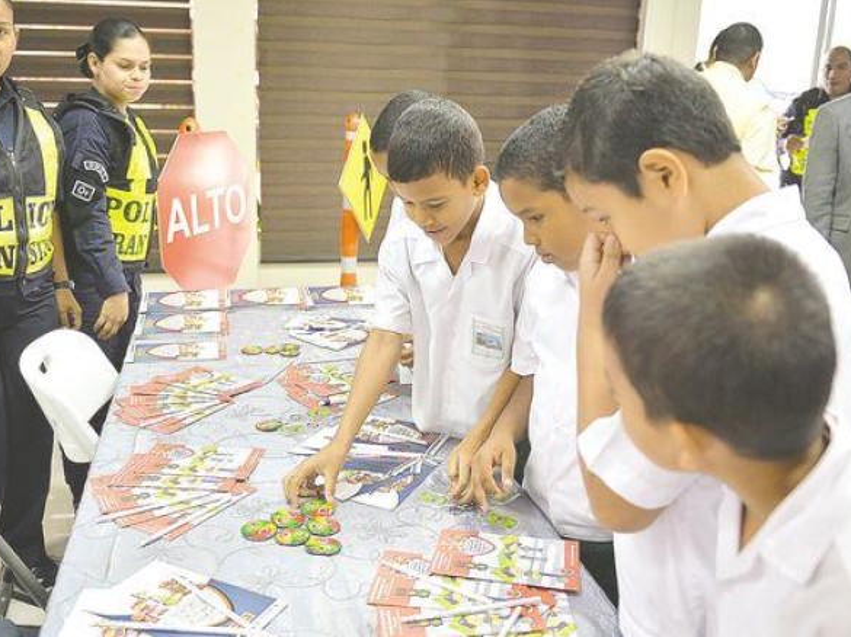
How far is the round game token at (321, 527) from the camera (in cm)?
137.5
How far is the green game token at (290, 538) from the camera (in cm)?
134.0
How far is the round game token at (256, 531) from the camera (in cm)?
136.3
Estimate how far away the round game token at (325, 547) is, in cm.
131.2
